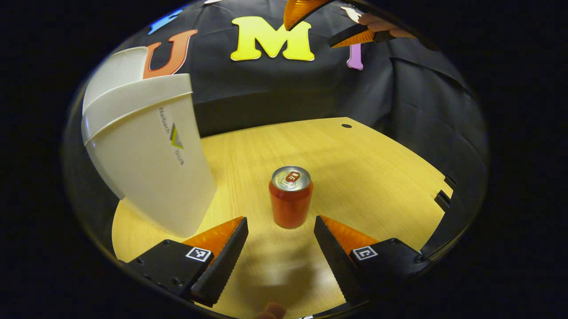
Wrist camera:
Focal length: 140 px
<question>What distance separates the pale wood-grain table at [377, 177] from the can at [291, 196]?</question>
<answer>11.7 in</answer>
<question>Width across the can at [291, 196], please.</question>
<answer>2.0 in</answer>
<question>distance from camera to the can at [291, 196]?</question>
<answer>6.4 in</answer>
